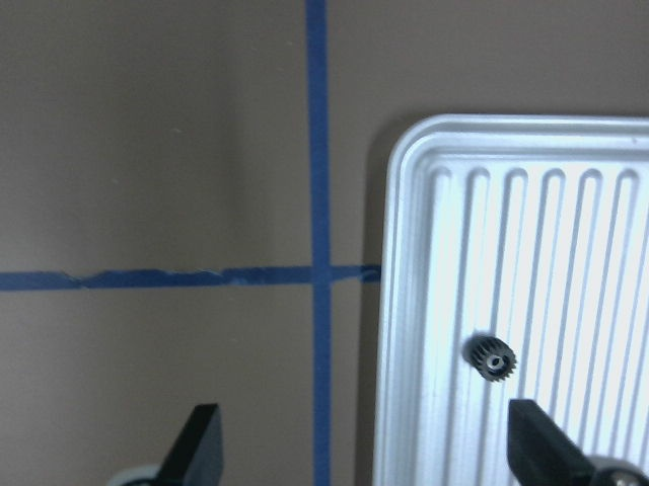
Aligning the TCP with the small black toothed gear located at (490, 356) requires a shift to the right.
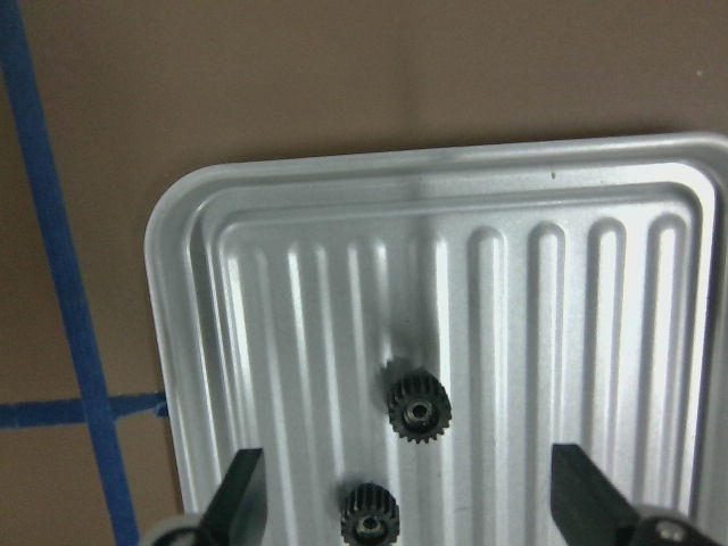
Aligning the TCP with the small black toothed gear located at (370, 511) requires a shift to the left.
